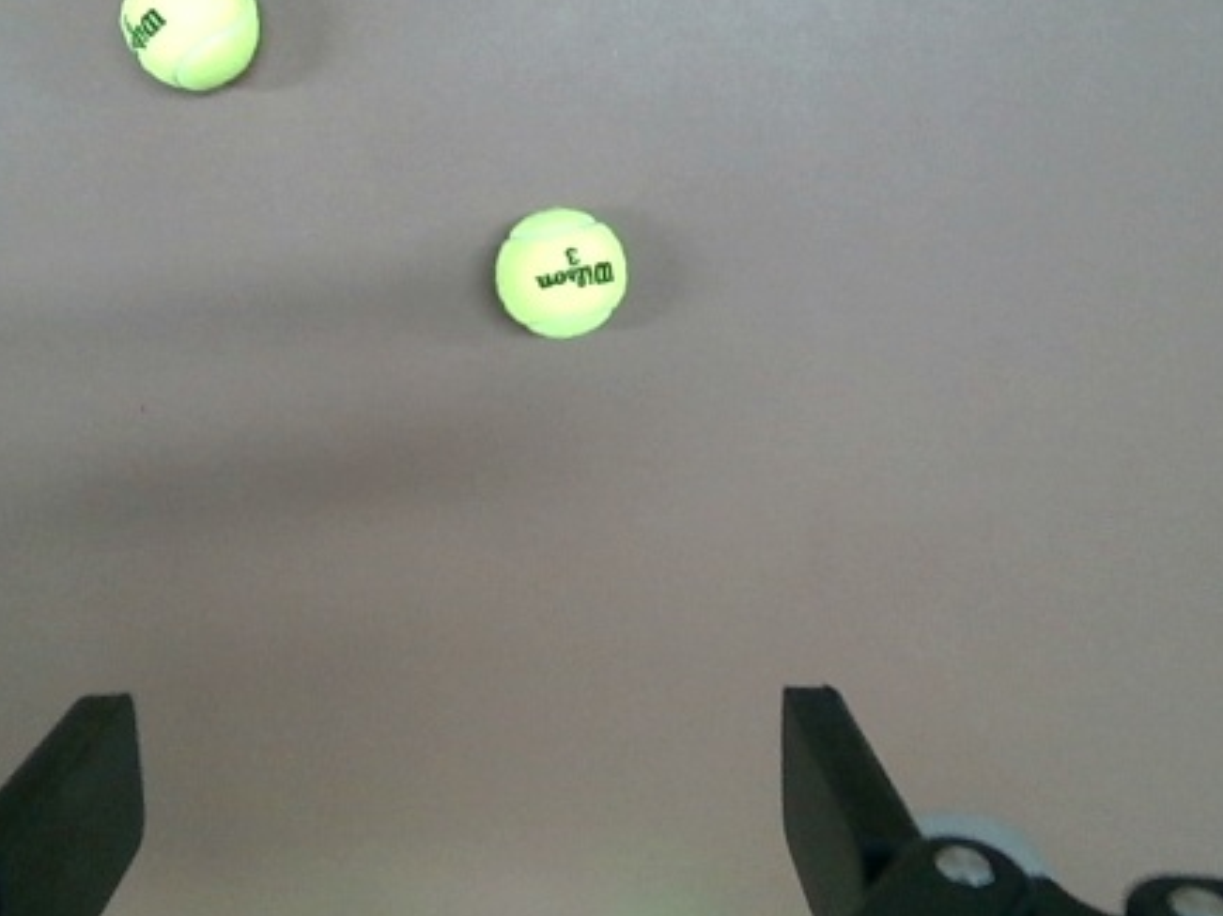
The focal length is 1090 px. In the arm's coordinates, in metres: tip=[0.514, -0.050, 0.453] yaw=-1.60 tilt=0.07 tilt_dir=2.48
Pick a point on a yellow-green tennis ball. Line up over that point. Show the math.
Yellow-green tennis ball: at (562, 263)
Where the gripper would land: (537, 294)
Offset right in the picture: about 0.013 m
Offset up in the picture: about 0.015 m
Picture right, in the arm's axes = (cos(yaw), sin(yaw)) = (cos(-1.60), sin(-1.60)) = (-0.029, -1.000)
Picture up, in the arm's axes = (-sin(yaw), cos(yaw)) = (1.000, -0.029)
Move = offset right * picture right + offset up * picture up = 0.013 * (-0.029, -1.000) + 0.015 * (1.000, -0.029) = (0.015, -0.013) m
Goal = tip + move = (0.514, -0.050) + (0.015, -0.013) = (0.529, -0.063) m
Distance to move = sqrt(0.015^2 + (-0.013)^2) = 0.01985 m
Already lined up (within 0.02 m)? 0.01985 < 0.02, so yes
